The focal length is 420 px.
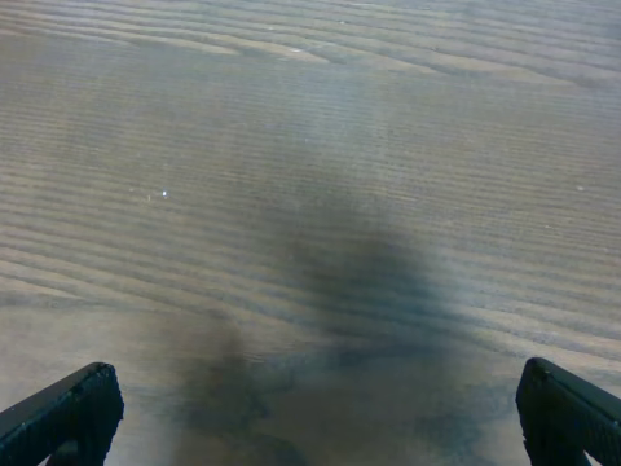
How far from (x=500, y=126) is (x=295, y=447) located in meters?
0.210

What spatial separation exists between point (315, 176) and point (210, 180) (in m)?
0.057

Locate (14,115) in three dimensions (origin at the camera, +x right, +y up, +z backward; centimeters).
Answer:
(-18.1, 7.2, -25.3)

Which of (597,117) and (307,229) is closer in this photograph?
(307,229)

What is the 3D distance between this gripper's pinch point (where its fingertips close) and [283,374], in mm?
89

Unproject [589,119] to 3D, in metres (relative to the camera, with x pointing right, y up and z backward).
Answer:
(0.170, 0.069, -0.255)

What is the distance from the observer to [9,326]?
0.188 metres

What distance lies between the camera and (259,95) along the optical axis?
26.3 cm

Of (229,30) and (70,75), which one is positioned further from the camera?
(229,30)

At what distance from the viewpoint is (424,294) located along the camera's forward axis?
0.649 ft

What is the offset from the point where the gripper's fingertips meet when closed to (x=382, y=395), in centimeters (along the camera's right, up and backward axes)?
(3.2, -3.4, -8.0)

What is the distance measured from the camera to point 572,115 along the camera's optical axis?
25.7 cm

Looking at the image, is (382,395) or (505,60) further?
(505,60)

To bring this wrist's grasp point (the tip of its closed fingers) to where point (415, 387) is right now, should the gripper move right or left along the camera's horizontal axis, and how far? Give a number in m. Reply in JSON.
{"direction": "right", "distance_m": 0.046}

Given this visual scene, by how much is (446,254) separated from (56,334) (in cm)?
18.7

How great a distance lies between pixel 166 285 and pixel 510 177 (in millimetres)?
191

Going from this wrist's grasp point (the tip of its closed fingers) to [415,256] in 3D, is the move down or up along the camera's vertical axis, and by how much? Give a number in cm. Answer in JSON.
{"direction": "up", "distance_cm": 2.2}

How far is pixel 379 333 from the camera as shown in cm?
18.8

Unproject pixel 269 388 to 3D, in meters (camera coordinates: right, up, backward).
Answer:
(-0.017, -0.066, -0.176)

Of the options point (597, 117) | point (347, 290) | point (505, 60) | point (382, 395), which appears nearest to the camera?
point (382, 395)

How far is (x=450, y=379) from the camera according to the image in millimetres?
179

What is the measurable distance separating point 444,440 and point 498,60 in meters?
0.241

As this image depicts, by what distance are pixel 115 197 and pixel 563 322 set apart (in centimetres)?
23.1

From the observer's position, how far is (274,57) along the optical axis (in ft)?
0.921

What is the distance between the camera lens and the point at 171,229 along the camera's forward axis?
214 mm

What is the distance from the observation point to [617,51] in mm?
288

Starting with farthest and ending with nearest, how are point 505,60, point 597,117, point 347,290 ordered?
1. point 505,60
2. point 597,117
3. point 347,290
